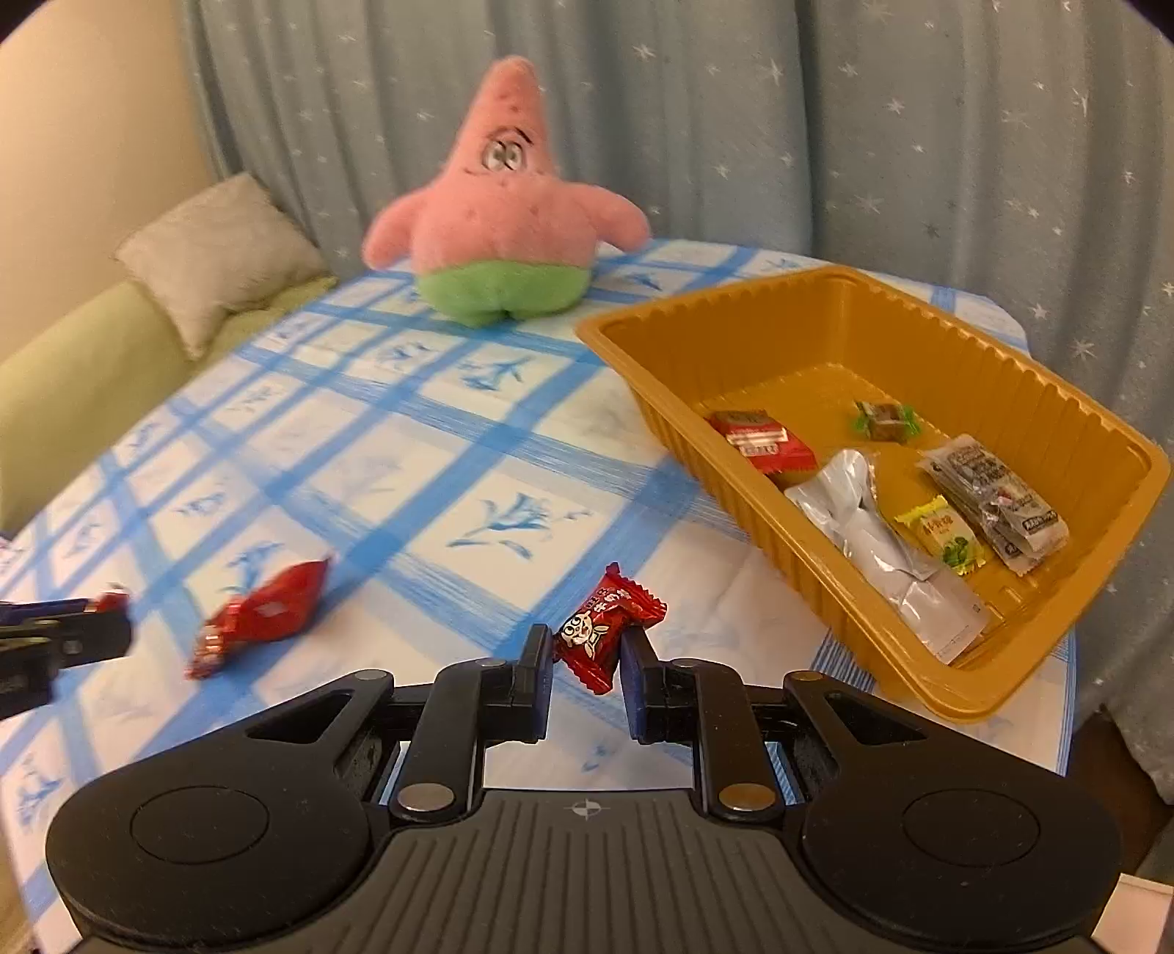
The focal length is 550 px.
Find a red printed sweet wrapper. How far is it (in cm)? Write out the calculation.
Position in the image: (607, 624)
Opposite edges: (573, 673), (641, 586)
Size in pixels = √((641 - 573)² + (673 - 586)²) = 110 px
Actual size ≈ 3.1 cm
Depth = focal length · actual size / size in pixels = 550 · 3.1 / 110 = 15.5 cm
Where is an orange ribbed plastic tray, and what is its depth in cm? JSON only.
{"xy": [1041, 396], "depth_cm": 21.3}
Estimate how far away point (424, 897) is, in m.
0.04
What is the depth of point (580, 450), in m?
0.32
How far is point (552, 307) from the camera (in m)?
0.46
